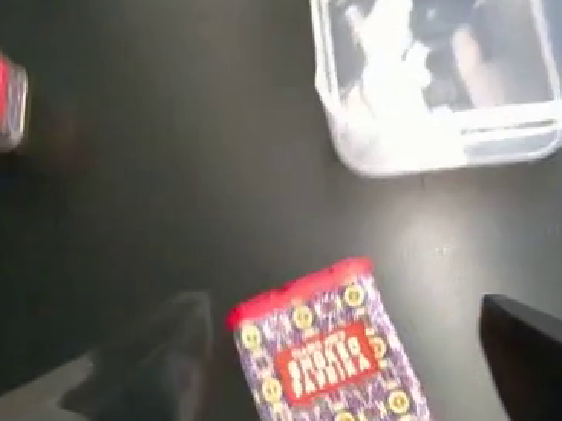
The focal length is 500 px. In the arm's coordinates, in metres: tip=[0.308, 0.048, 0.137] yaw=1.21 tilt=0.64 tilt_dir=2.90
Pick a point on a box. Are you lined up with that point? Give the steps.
Box: pixel (334, 378)
Where the gripper would land, going straight down: (344, 336)
Gap right in the image ≈ -0.004 m
Gap up in the image ≈ -0.017 m
Image right, in the arm's axes = (cos(yaw), sin(yaw)) = (cos(1.21), sin(1.21)) = (0.353, 0.936)
Image up, in the arm's axes = (-sin(yaw), cos(yaw)) = (-0.936, 0.353)
Move = gap right · image right + gap up · image up = -0.004 · (0.353, 0.936) + (-0.017) · (-0.936, 0.353) = (0.015, -0.010) m
Target = tip + move = (0.308, 0.048) + (0.015, -0.010) = (0.323, 0.038) m
Distance to move = √(0.015² + (-0.010)²) = 0.018 m
Lined up (within 0.02 m)? 0.018 < 0.02, so yes
